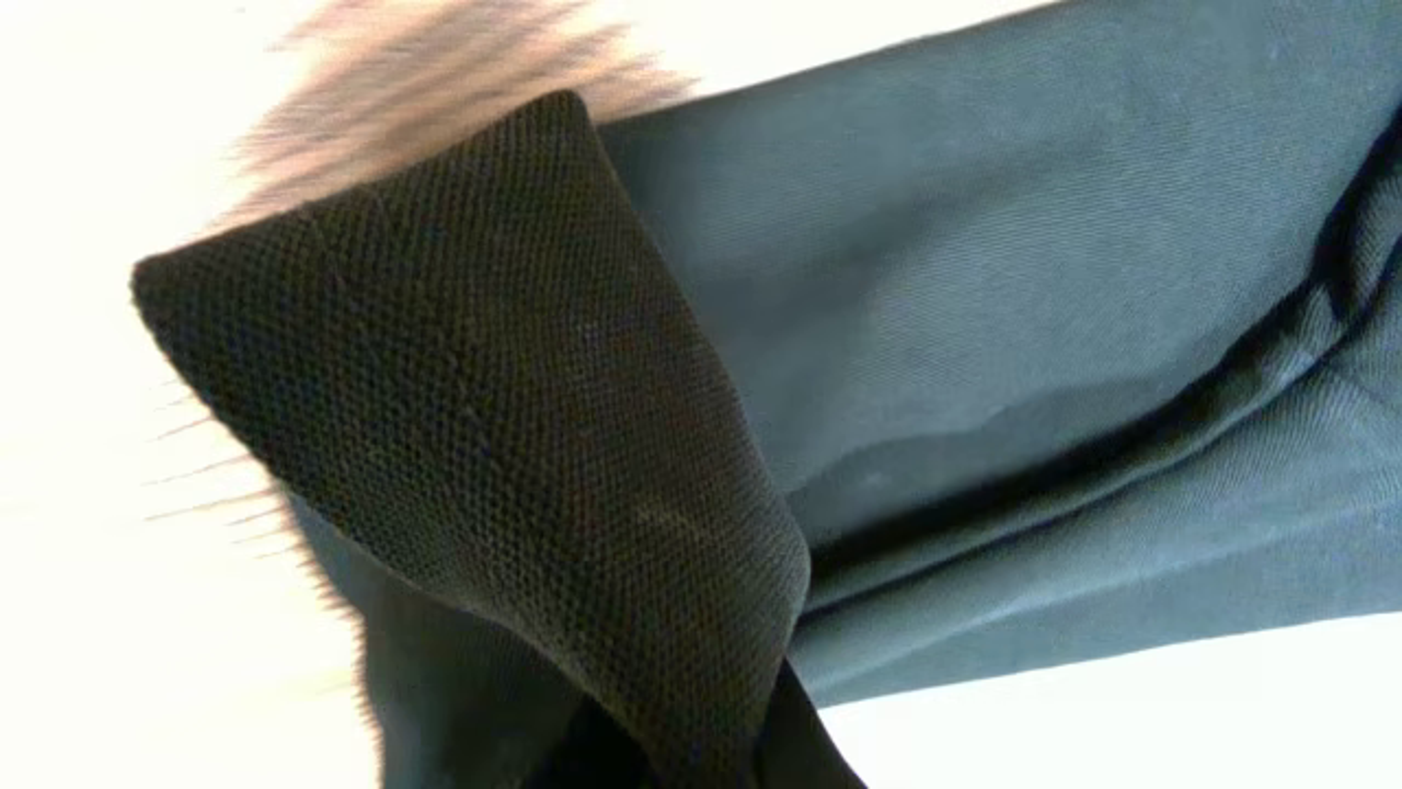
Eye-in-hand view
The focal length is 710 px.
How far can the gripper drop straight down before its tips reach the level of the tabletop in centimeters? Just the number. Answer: 8.1
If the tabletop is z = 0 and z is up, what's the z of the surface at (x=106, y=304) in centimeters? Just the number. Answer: 0.0
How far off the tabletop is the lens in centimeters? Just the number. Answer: 15.1
